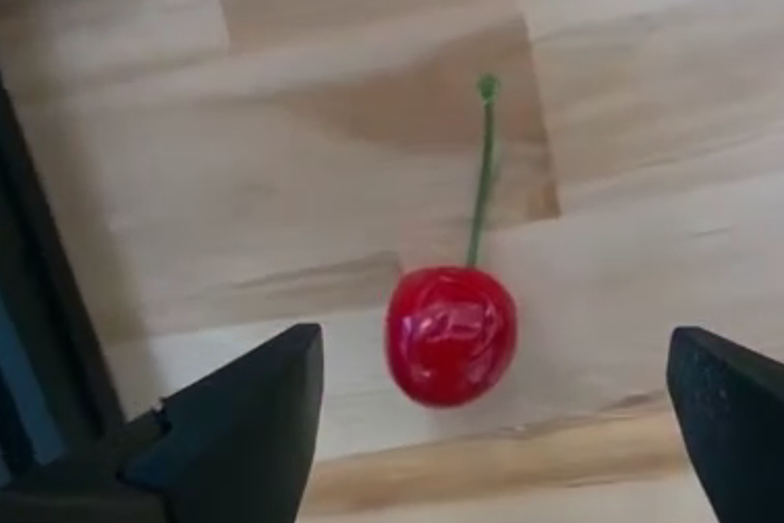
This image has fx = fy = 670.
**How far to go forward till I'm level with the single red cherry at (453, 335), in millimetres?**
11 millimetres

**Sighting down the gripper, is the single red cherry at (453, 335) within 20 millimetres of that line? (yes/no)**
yes

